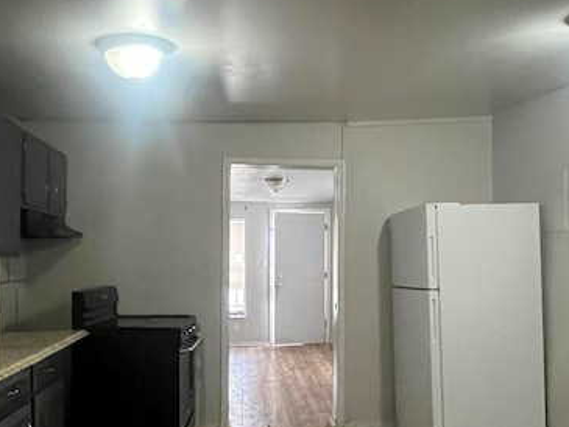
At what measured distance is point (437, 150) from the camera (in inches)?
171

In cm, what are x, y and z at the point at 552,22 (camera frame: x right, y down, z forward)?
(112, -79, 253)

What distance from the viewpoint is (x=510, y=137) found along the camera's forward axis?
4.04 m

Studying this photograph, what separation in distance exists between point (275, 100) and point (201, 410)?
2245 mm

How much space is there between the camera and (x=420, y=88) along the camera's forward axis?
348 centimetres

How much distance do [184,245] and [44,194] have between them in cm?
104

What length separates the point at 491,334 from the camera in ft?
11.4

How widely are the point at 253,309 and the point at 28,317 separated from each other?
4978mm

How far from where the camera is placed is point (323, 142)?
4.35 meters

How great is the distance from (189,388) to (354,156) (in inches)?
80.4

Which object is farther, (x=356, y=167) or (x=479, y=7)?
(x=356, y=167)

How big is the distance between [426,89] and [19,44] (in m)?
2.19

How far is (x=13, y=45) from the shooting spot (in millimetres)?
2745

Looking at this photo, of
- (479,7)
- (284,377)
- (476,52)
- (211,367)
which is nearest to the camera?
(479,7)

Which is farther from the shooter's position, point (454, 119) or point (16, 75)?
point (454, 119)

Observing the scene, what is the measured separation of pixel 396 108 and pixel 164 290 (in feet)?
6.79

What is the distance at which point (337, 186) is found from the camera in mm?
4353

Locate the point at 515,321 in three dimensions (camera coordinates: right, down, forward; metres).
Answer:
(1.42, 0.67, 3.51)

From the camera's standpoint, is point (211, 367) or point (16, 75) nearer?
point (16, 75)

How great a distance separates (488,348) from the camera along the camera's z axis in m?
3.47

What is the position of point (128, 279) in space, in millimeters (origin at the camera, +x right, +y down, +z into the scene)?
(-1135, 488, 4186)

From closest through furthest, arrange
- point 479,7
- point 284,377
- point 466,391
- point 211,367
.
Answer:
point 479,7, point 466,391, point 211,367, point 284,377

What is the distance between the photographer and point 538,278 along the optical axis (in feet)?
11.6
